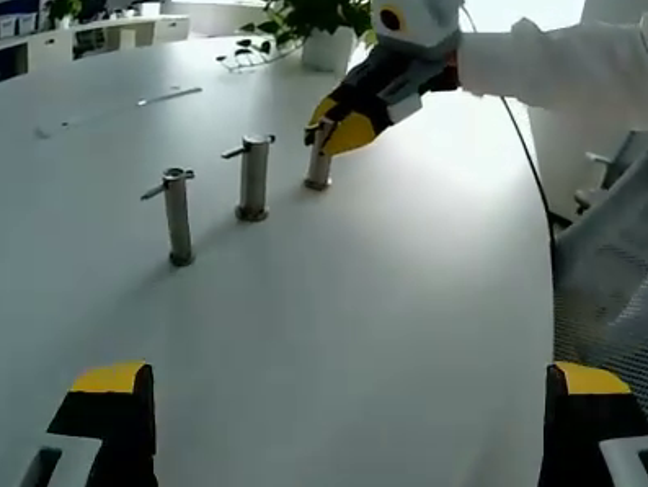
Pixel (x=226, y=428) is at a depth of 13.9cm.
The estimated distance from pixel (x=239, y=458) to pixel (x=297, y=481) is 2.7cm.
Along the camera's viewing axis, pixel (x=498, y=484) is 12.6cm out.
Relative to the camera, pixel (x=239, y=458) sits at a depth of 12.9cm.
